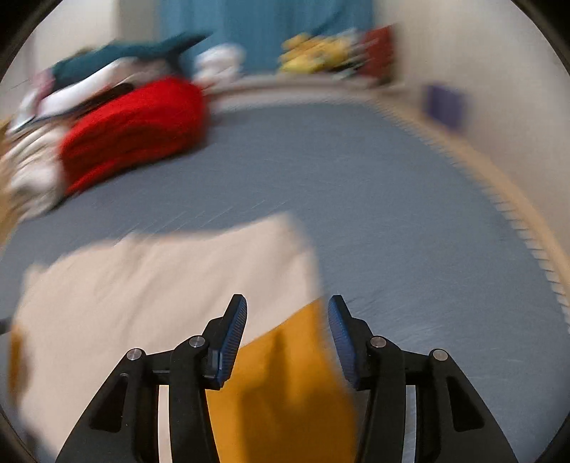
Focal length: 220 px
Q1. Which one is closer to the lens, the bed at (x=374, y=199) or the spot at pixel (x=305, y=253), in this image?
A1. The spot at pixel (x=305, y=253)

Q2. How far is the spot at pixel (x=302, y=396) from me, looking through this camera? No need to be exact.
A2. 0.17 meters

Q3. Which is closer to where the photo was taken from, the spot at pixel (x=188, y=144) or the spot at pixel (x=328, y=101)?
A3. The spot at pixel (x=188, y=144)

Q4. As seen in the photo, which lies farther from the camera: the spot at pixel (x=307, y=292) or the spot at pixel (x=275, y=211)?
A4. The spot at pixel (x=275, y=211)

